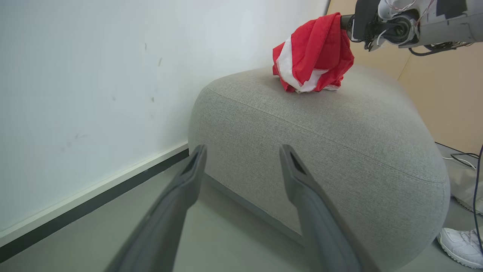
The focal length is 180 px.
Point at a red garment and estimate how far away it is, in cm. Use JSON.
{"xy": [313, 56], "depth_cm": 32.4}
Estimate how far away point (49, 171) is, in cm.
34.1
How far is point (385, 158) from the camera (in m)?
0.287
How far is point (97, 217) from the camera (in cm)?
43.5
